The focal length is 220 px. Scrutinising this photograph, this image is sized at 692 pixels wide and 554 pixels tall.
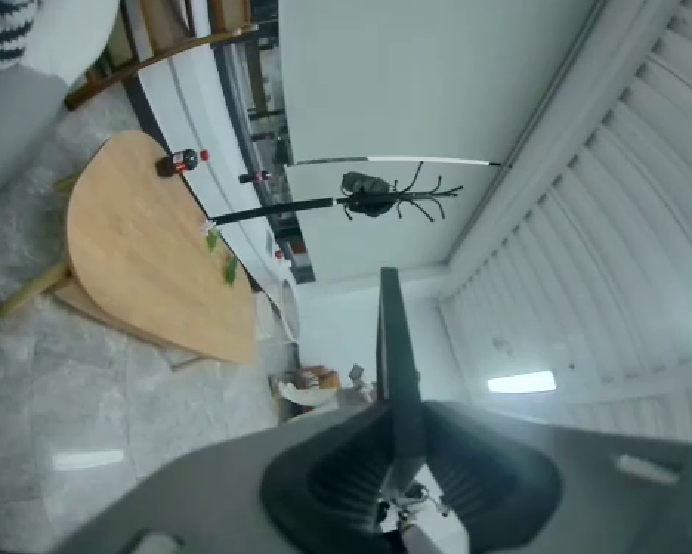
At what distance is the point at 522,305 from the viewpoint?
1.950 metres

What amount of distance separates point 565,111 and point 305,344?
4.181 m

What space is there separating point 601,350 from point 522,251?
1.288m

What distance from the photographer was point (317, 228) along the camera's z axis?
2.106 m

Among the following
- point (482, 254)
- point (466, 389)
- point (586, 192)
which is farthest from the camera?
point (466, 389)

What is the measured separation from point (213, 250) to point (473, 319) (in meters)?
3.352

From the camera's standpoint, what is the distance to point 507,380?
1.861m

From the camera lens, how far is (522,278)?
75.74 inches

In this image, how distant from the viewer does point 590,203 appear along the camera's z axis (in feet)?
3.371

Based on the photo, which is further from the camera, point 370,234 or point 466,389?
point 466,389

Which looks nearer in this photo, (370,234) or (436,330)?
(370,234)

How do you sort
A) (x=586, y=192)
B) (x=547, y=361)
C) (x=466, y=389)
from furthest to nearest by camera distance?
1. (x=466, y=389)
2. (x=547, y=361)
3. (x=586, y=192)

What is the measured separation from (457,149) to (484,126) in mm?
282

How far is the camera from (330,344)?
3563 millimetres

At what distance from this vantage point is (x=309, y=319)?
11.508 feet

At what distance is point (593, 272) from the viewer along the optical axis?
1.064 metres

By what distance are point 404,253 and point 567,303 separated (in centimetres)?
190.3

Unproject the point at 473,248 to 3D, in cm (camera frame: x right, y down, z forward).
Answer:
(153.1, -36.7, 237.4)

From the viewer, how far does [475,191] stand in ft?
6.176

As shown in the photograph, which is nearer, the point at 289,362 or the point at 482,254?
the point at 482,254

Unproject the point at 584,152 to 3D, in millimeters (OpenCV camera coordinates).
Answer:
(1801, -1071, 985)

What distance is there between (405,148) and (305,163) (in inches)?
28.99

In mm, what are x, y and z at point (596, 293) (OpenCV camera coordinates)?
(1946, 98, 1043)
